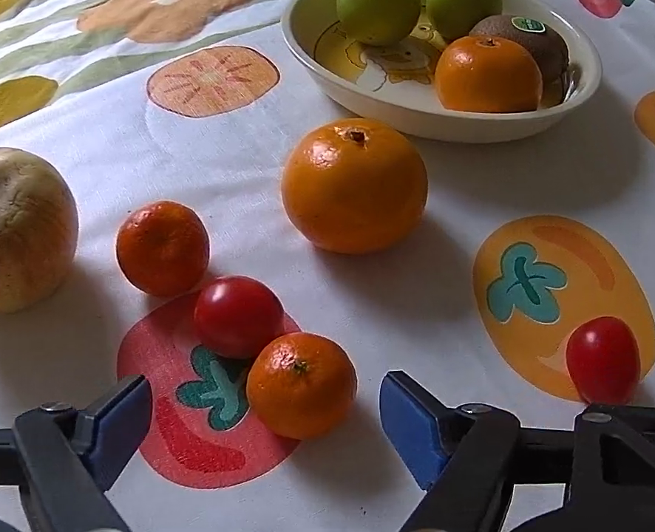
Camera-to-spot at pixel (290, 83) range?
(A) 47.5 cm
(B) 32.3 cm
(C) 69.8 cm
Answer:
(B)
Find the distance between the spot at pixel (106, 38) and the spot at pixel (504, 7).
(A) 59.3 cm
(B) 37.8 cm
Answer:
(A)
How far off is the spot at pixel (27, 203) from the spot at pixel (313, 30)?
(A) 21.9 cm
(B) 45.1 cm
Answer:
(A)
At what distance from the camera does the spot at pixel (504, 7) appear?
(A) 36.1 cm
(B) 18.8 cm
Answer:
(A)
